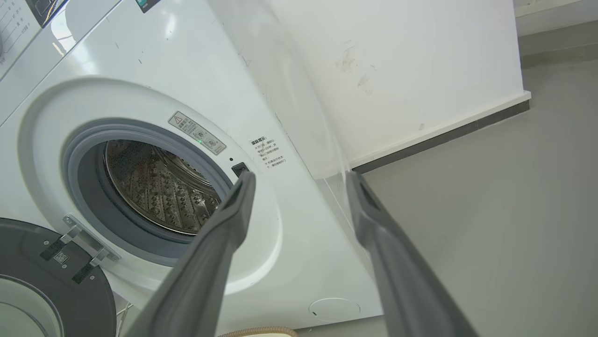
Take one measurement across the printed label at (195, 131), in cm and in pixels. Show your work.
Real span ≈ 8.3 cm
Edge pixels: (173, 116), (222, 150)
Span in the image = √((222 - 173)² + (150 - 116)²) = 60 px
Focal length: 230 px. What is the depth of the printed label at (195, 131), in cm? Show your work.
Distance = focal length · real span / span in the image = 230 · 8.3 / 60 = 31.8 cm
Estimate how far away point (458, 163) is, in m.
0.80
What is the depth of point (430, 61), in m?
0.78
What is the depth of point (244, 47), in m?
0.28
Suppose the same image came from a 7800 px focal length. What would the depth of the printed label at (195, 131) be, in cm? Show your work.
Distance = focal length · real span / span in the image = 7800 · 8.3 / 60 = 1079.0 cm
